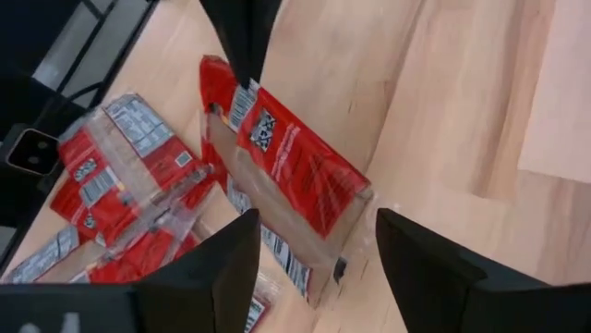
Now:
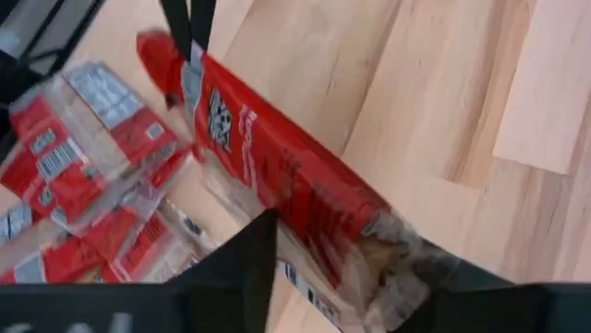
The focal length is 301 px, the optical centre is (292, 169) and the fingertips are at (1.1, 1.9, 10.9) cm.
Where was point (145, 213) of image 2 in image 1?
[181, 233]
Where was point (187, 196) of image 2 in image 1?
[218, 217]
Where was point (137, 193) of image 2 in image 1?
[172, 215]
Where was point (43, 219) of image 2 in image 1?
[89, 241]
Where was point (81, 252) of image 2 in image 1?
[123, 271]
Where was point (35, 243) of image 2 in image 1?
[82, 263]
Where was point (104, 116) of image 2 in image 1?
[138, 145]
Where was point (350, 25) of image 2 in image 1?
[368, 48]
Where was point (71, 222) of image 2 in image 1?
[109, 245]
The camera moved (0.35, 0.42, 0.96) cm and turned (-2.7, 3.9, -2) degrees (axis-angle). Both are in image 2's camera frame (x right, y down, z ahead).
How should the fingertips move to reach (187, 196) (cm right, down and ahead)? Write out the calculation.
In image 1: (218, 217)
Lens distortion: small
Without the rotation = (218, 217) rotated by (2.7, -3.9, 2) degrees = (195, 200)
Parallax in x = 195 - 187 = 8 px, too small to triangulate
Depth by eye ≈ 24.1 cm
Right of the camera = (x - centre x) · depth / focal length = (187 - 292) · 24.1 / 301 = -8.4 cm
Down from the camera = (y - centre y) · depth / focal length = (196 - 169) · 24.1 / 301 = 2.2 cm
Offset = (right, down, depth) - fingertips = (-8.4, 2.2, 24.1) - (1.1, 1.9, 10.9) = (-9.5, 0.3, 13.2) cm
If I closed now, would that point be between the fingertips? no
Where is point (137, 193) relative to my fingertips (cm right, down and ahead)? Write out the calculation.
In image 1: (172, 215)
Lens distortion: small
Without the rotation = (172, 215) rotated by (2.7, -3.9, 2) degrees = (147, 197)
Parallax in x = 147 - 137 = 10 px
Pixels from centre = 147 - 292 = -145 px
Depth = (focal length · move right - pixels from centre · move ahead) / parallax = (301 · 0.35 - (-145) · 0.96) / 10 = (105.35 - (-139.2)) / 10 = 244.55 / 10 = 24.5 cm
Right of the camera = (x - centre x) · depth / focal length = (137 - 292) · 24.5 / 301 = -12.6 cm
Down from the camera = (y - centre y) · depth / focal length = (193 - 169) · 24.5 / 301 = 2.0 cm
Offset = (right, down, depth) - fingertips = (-12.6, 2.0, 24.5) - (1.1, 1.9, 10.9) = (-13.7, 0.1, 13.6) cm
If I closed now, would that point be between the fingertips? no
